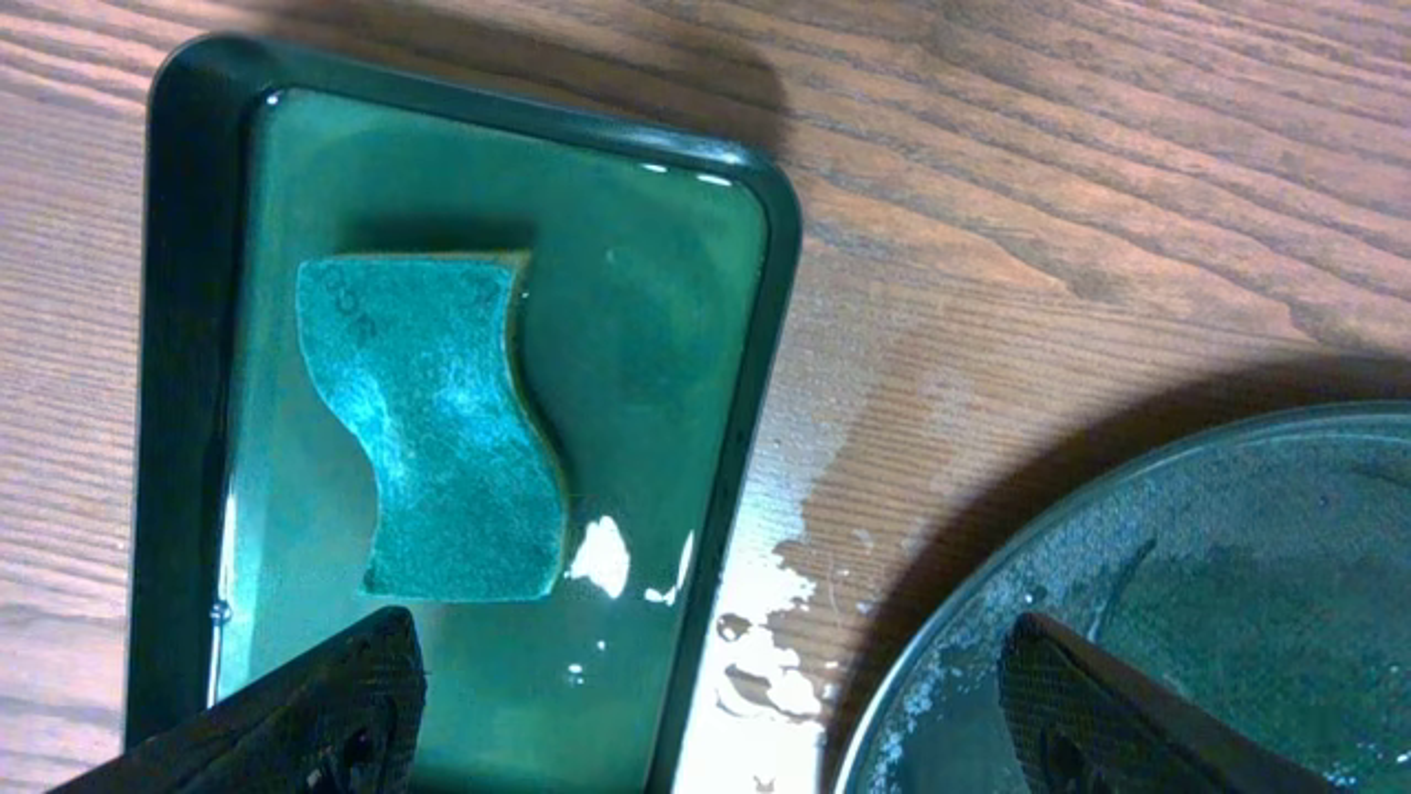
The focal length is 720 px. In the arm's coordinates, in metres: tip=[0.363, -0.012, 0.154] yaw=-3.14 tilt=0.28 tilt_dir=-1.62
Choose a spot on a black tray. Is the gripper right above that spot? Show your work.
Black tray: pixel (1191, 576)
Where the gripper would land: (700, 411)
Error right in the picture ~ 0.183 m
Error up in the picture ~ -0.060 m
Picture right, in the arm's axes = (cos(yaw), sin(yaw)) = (cos(-3.14), sin(-3.14)) = (-1.000, -0.002)
Picture up, in the arm's axes = (-sin(yaw), cos(yaw)) = (0.002, -1.000)
Move = error right * picture right + error up * picture up = 0.183 * (-1.000, -0.002) + (-0.060) * (0.002, -1.000) = (-0.183, 0.060) m
Target = tip + move = (0.363, -0.012) + (-0.183, 0.060) = (0.180, 0.048) m
Distance to move = sqrt((-0.183)**2 + 0.060**2) = 0.193 m
Lined up (within 0.02 m)? 0.193 >= 0.02, so no
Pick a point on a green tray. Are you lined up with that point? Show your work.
Green tray: pixel (739, 420)
Where the gripper would land: (700, 411)
Error right in the picture ~ 0.013 m
Error up in the picture ~ -0.001 m
Picture right, in the arm's axes = (cos(yaw), sin(yaw)) = (cos(-3.14), sin(-3.14)) = (-1.000, -0.002)
Picture up, in the arm's axes = (-sin(yaw), cos(yaw)) = (0.002, -1.000)
Move = error right * picture right + error up * picture up = 0.013 * (-1.000, -0.002) + (-0.001) * (0.002, -1.000) = (-0.013, 0.001) m
Target = tip + move = (0.363, -0.012) + (-0.013, 0.001) = (0.350, -0.011) m
Distance to move = sqrt((-0.013)**2 + 0.001**2) = 0.013 m
Lined up (within 0.02 m)? 0.013 < 0.02, so yes
